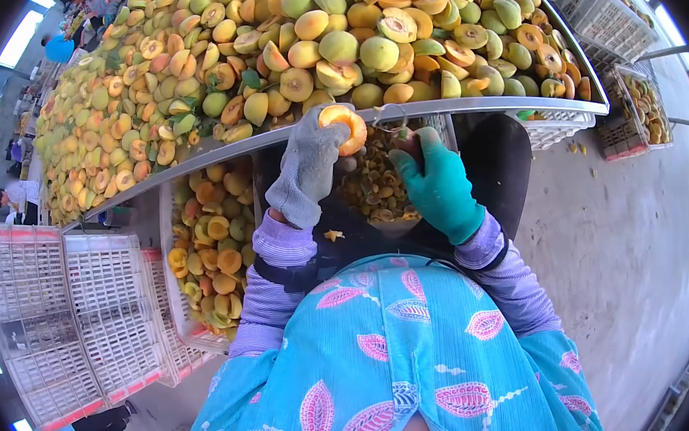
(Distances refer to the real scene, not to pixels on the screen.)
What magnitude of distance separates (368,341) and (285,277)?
144mm

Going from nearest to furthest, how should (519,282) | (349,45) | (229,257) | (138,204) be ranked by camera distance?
(519,282) < (349,45) < (229,257) < (138,204)

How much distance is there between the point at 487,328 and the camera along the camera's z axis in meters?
0.200

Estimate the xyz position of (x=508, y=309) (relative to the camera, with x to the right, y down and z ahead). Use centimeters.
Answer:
(20.2, 11.4, 24.7)

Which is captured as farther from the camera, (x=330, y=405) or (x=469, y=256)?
(x=469, y=256)

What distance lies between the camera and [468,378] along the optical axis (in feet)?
0.493

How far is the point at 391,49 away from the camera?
0.316 metres

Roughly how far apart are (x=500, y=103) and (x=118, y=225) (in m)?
1.558

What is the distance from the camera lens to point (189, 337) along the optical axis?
1.932ft

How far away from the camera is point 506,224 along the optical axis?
366 millimetres

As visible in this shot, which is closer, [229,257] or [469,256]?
[469,256]

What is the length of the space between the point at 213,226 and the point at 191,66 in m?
0.379

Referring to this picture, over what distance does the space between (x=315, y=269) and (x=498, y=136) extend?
0.371m

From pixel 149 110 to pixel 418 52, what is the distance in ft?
1.991

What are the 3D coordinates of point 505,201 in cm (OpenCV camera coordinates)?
(26.9, -2.5, 36.1)

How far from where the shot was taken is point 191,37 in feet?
1.284

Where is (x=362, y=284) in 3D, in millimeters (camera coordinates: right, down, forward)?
(20, 73, 263)

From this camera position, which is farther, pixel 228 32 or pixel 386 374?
pixel 228 32

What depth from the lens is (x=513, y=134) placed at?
35.1 centimetres

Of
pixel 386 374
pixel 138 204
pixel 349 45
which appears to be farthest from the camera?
pixel 138 204

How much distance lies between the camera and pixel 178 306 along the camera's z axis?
597mm

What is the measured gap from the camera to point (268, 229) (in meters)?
0.282

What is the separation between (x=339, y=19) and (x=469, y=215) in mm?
360
